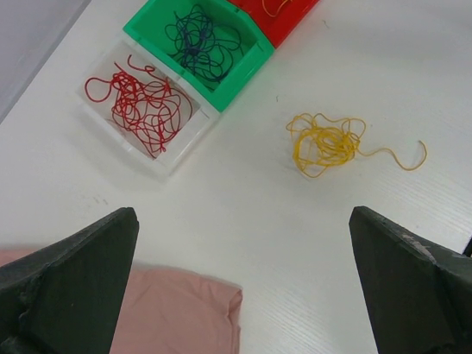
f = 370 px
**Please find the distance between the pink cloth at (176, 331) and the gripper's fingertips.
A: 15.7 inches B: 8.9 inches**
A

